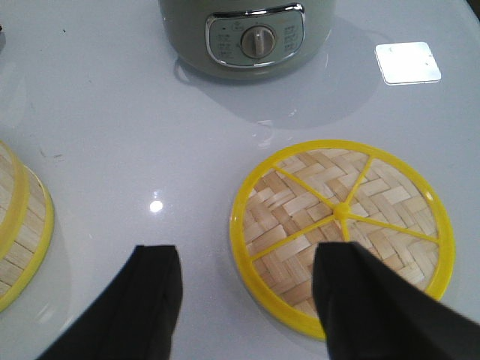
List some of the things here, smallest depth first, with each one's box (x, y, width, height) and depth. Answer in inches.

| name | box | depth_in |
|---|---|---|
| round woven bamboo trivet | [0, 142, 53, 169] | 14.7 |
| round woven bamboo trivet | [230, 140, 224, 199] | 15.1 |
| gray slow cooker | [159, 0, 175, 80] | 17.4 |

